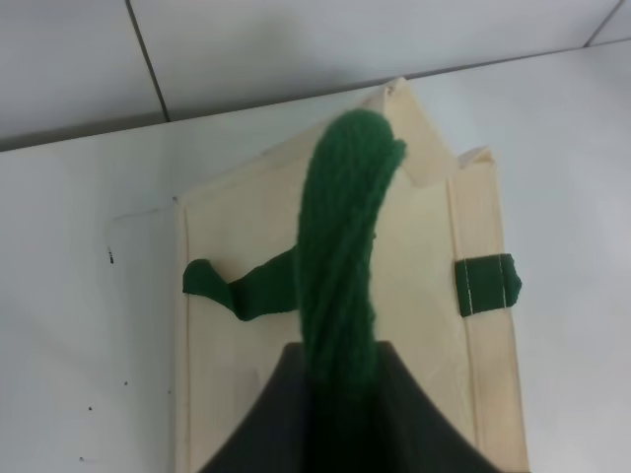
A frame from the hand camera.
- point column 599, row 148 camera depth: 56 cm
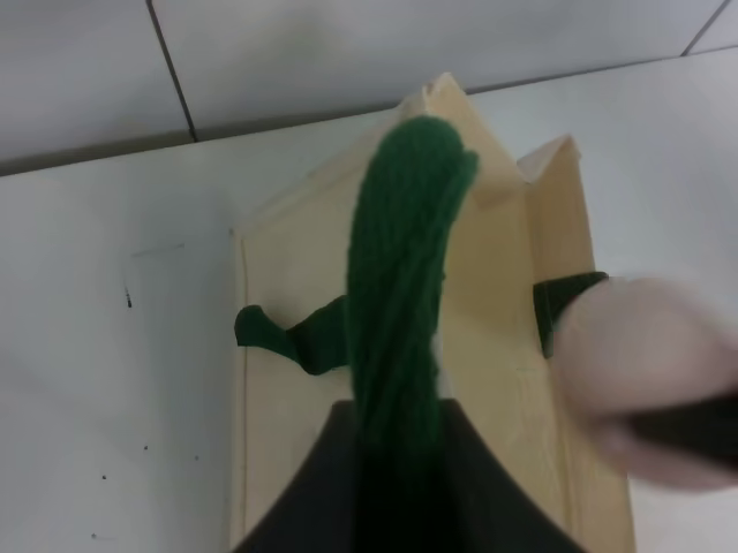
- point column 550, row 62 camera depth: 58 cm
